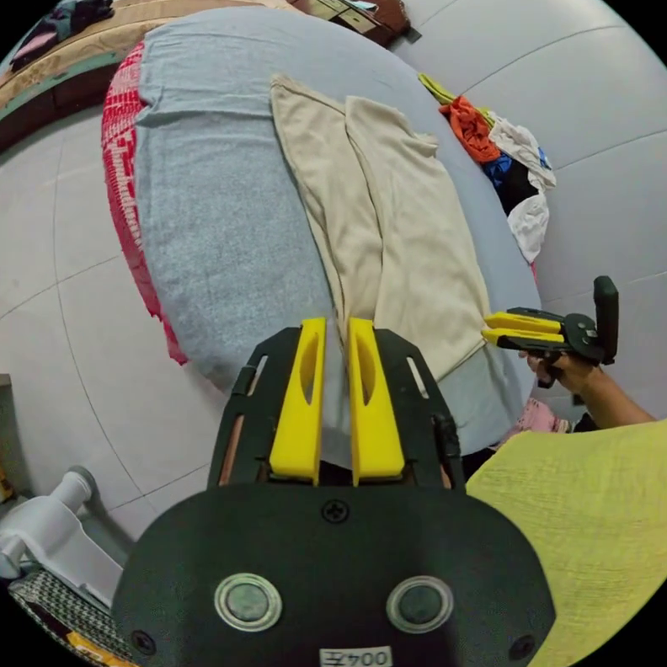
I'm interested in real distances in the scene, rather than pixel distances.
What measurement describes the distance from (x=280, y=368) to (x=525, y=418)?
134.8 cm

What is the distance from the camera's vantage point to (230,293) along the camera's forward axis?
0.151 metres

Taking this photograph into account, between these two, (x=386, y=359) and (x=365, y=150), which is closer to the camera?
(x=386, y=359)

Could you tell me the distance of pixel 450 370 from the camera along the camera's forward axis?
0.897 feet

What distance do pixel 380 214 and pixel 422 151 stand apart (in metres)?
0.226

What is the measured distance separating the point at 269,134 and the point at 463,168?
0.536m

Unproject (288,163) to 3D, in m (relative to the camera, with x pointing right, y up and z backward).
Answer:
(-0.043, 0.161, -0.189)

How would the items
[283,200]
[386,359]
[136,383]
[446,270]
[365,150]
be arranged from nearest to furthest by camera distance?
[386,359] < [283,200] < [365,150] < [446,270] < [136,383]

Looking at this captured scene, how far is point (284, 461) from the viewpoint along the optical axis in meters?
0.062

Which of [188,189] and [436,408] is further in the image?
[188,189]

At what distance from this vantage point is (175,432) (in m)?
0.740

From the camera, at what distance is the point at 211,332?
0.142m

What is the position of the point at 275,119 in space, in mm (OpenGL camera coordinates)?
(-58, 211, -172)

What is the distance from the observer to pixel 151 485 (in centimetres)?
64.5

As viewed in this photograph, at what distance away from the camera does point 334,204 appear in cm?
19.1

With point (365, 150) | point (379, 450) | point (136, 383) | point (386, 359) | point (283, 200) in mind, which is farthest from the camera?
point (136, 383)

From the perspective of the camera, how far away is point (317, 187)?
0.186 metres

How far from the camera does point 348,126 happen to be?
21.9 centimetres

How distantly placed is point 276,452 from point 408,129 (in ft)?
1.519

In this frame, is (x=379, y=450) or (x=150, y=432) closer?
(x=379, y=450)

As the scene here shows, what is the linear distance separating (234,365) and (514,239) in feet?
2.848

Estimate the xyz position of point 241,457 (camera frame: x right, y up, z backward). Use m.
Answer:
(-0.027, -0.037, -0.062)

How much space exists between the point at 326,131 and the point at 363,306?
20.3cm
